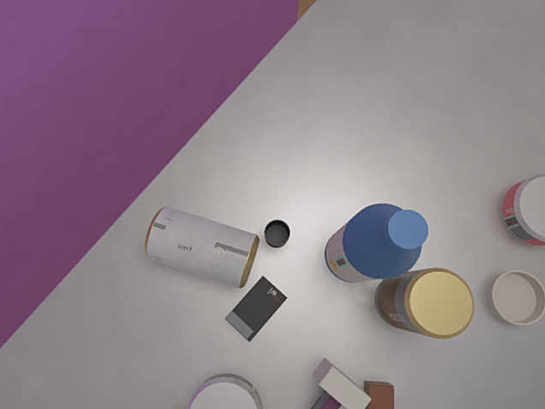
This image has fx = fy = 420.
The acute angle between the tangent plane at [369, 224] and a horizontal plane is 64 deg.
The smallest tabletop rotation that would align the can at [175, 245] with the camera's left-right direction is 17 deg.
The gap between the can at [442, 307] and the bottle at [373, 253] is 0.013 m.
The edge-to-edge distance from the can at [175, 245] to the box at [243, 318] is 0.011 m.
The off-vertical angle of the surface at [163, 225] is 77 deg.
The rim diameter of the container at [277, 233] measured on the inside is 0.029 m.
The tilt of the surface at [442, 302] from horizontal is 0 deg.
